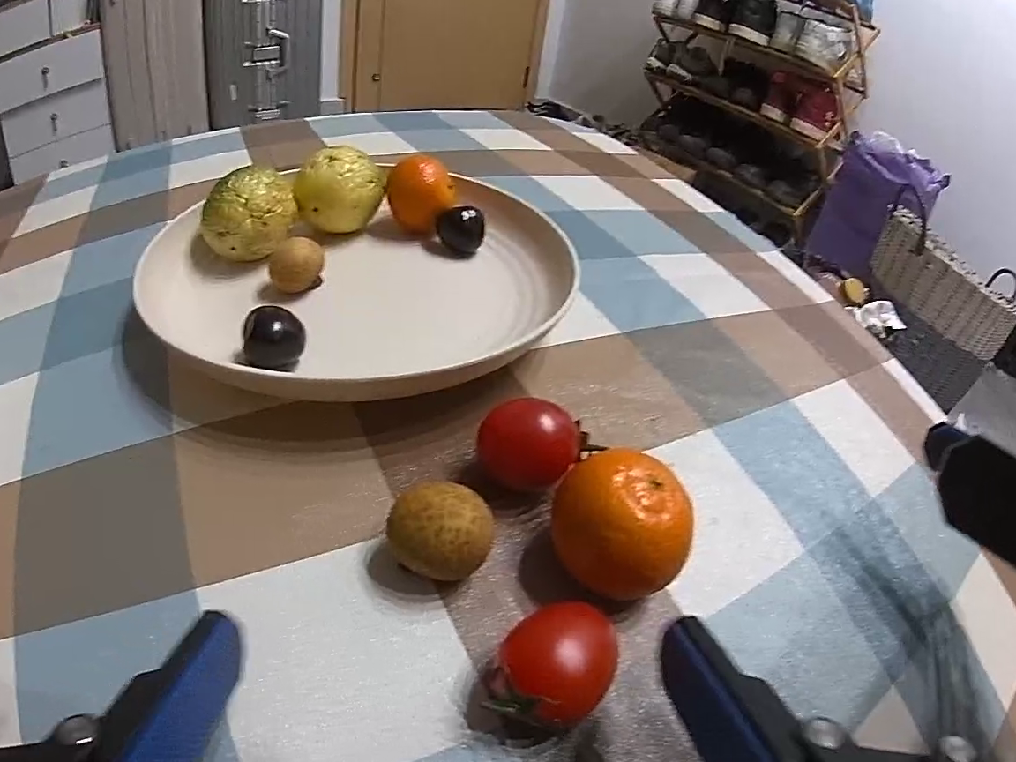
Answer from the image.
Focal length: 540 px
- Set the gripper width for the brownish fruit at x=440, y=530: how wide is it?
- 2.7 centimetres.
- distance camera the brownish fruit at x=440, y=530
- 13.3 centimetres.
